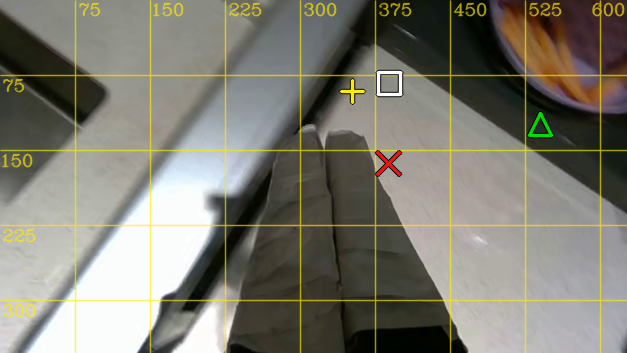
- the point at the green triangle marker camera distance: 492 millimetres
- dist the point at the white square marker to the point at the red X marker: 91 millimetres
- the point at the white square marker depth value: 526 millimetres
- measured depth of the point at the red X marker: 502 millimetres
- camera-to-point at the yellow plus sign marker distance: 517 millimetres
